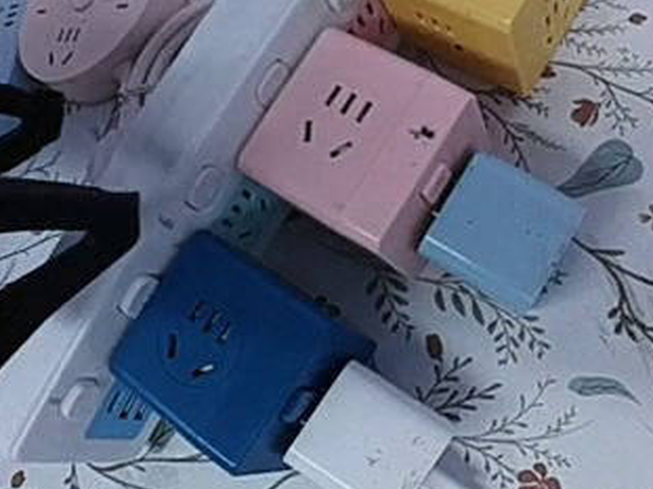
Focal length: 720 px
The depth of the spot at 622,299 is 23.3 cm.
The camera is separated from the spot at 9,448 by 21.7 cm.
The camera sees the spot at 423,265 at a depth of 24.8 cm.
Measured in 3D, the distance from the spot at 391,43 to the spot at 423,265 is 8.8 cm.
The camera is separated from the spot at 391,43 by 26.8 cm.
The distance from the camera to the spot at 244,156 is 23.6 cm.
